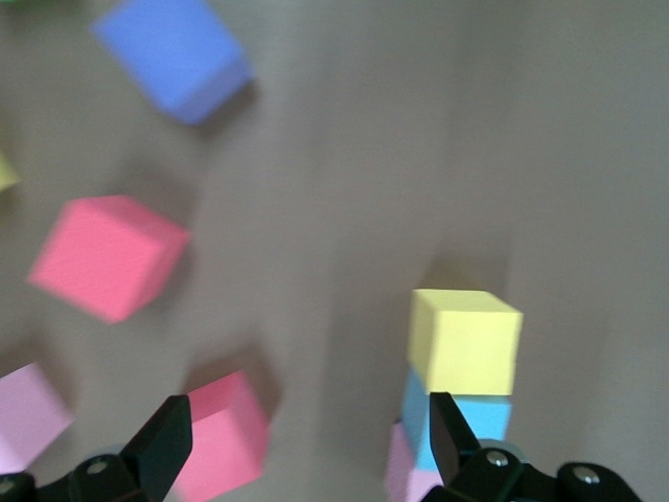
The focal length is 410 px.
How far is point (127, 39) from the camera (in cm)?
23.2
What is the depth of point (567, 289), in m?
0.343
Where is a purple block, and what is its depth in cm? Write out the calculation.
Position in the image: (33, 413)
Endpoints: (36, 364), (36, 457)
Size in the image = 457 - 364 = 93 px
Actual size: about 7.0 cm
Distance = focal length * actual size / size in the image = 410 * 7.0 / 93 = 30.9 cm
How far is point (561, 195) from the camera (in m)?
0.327
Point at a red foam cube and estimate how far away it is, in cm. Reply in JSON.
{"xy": [108, 258], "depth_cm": 25.2}
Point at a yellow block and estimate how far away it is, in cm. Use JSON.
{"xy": [465, 332], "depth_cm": 28.0}
